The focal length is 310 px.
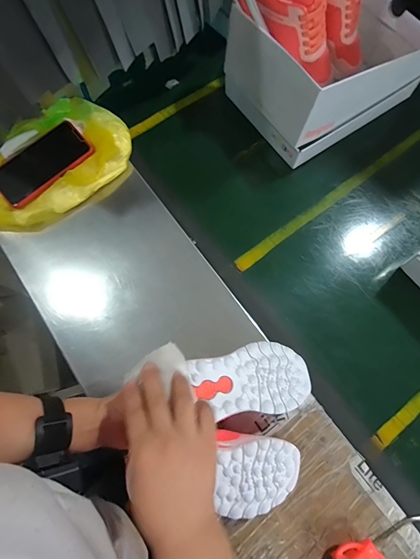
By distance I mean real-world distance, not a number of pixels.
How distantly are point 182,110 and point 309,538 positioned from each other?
76.2cm

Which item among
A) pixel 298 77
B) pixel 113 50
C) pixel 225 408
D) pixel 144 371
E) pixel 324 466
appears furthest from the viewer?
pixel 113 50

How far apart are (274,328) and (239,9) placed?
0.523m

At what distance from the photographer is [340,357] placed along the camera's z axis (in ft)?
1.580

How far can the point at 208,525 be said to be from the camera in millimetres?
250

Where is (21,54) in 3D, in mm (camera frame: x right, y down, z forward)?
(-292, -352, 501)

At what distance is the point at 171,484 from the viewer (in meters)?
0.248

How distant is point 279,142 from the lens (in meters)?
0.574

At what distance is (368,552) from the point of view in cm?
36.1

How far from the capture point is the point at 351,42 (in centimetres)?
55.8

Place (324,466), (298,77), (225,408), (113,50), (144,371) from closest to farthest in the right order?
(144,371)
(225,408)
(324,466)
(298,77)
(113,50)

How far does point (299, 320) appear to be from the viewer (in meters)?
0.504

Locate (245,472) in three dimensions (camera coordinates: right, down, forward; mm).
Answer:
(44, 228, 356)

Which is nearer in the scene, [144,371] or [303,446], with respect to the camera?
[144,371]

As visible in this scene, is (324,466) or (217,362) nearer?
(217,362)

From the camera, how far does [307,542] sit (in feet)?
1.282

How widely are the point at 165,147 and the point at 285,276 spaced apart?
0.394 meters

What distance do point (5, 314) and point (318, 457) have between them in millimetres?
1006

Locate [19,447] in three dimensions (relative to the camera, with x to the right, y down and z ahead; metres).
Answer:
(-0.190, 0.171, 0.322)

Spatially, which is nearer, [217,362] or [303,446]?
[217,362]

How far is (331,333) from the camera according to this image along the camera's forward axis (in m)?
0.493

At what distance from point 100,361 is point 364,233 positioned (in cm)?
52.6

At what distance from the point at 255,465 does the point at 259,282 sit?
0.274 metres
